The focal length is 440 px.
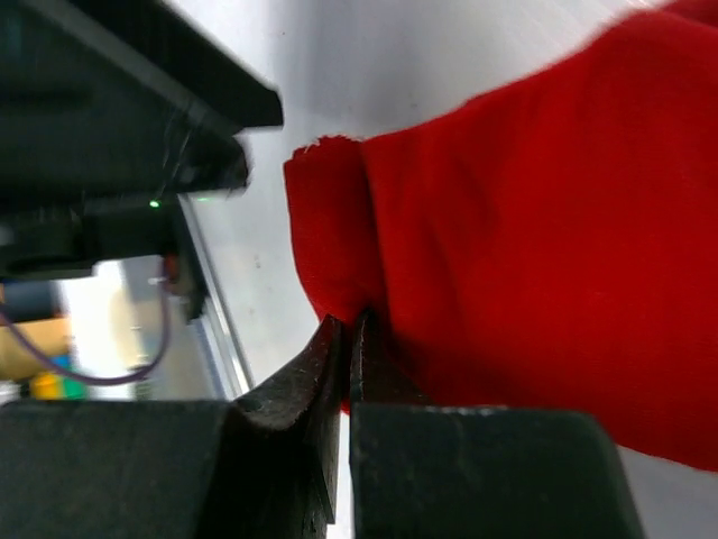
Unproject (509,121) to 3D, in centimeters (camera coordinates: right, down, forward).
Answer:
(3.1, -3.1, 9.5)

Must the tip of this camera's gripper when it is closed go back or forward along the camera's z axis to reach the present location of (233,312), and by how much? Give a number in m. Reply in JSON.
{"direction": "forward", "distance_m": 0.170}

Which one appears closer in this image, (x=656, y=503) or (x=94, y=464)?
(x=94, y=464)

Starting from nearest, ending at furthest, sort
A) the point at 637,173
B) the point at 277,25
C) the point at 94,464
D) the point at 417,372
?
the point at 94,464
the point at 637,173
the point at 417,372
the point at 277,25

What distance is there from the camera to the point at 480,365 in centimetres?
10.9

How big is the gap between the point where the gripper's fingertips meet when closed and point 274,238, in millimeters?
101

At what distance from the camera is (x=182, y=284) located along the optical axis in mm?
393

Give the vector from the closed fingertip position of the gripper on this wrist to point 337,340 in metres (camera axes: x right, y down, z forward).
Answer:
(-0.003, 0.001, -0.034)

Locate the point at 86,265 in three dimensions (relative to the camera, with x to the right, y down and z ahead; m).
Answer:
(-0.235, -0.001, 0.365)

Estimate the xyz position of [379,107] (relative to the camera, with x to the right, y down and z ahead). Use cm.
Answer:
(0.4, -5.2, 14.2)

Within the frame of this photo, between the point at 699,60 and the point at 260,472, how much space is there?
85 mm

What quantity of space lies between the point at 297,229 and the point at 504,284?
69 mm

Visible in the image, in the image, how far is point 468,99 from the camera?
110 mm

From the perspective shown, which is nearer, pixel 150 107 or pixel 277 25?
pixel 150 107

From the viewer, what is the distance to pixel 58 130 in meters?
0.09

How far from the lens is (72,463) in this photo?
3.1cm

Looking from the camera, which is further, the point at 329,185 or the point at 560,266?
the point at 329,185

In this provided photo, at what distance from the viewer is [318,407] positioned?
0.08 meters

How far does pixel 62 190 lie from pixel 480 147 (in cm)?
9.5

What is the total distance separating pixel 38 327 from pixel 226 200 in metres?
2.04

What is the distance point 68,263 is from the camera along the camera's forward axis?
355mm

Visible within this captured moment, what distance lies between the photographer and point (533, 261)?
0.309 feet

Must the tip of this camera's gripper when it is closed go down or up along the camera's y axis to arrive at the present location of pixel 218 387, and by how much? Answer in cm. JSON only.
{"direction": "down", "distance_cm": 8.5}

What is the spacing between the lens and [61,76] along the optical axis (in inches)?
3.39

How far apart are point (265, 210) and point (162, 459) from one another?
0.21 metres

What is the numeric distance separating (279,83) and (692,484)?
196 mm

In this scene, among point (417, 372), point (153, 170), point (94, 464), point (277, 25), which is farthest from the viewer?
point (277, 25)
